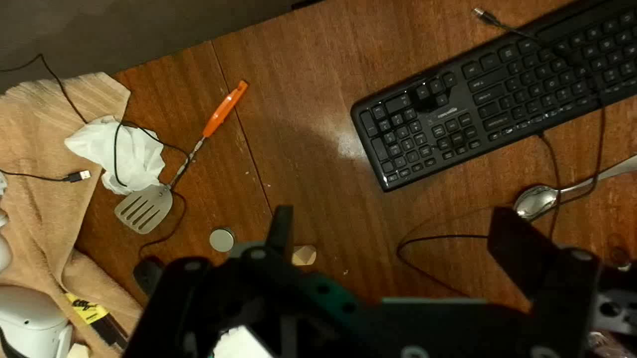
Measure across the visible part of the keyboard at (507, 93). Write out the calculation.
True span ≈ 14.0 cm
Edge pixels: (486, 42), (525, 137)
Apparent span = √((525 - 486)² + (137 - 42)²) = 103 px
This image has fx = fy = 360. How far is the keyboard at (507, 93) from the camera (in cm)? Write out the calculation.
Distance from the camera = focal length · true span / apparent span = 360 · 14.0 / 103 = 48.9 cm
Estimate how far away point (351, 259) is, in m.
0.607
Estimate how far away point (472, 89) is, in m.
0.488
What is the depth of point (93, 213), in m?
0.640
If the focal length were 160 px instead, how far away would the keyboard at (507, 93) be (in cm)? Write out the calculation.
Distance from the camera = focal length · true span / apparent span = 160 · 14.0 / 103 = 21.7 cm
